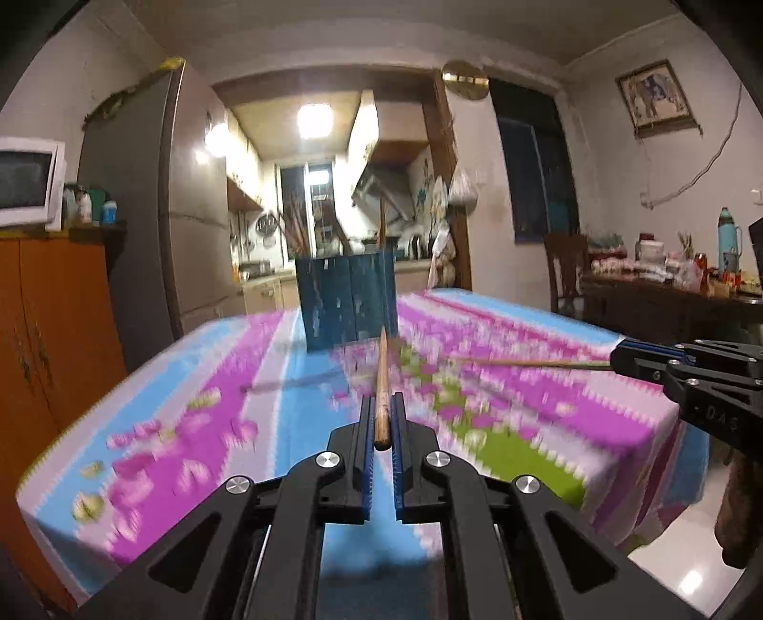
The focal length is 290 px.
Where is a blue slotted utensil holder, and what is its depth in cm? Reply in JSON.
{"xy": [346, 302], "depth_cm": 41.8}
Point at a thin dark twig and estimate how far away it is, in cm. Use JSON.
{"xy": [286, 383], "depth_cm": 32.0}
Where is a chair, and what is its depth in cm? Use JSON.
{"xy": [567, 273], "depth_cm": 177.2}
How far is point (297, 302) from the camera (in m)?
3.20
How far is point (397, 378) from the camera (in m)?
0.31
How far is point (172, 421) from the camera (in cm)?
23.4
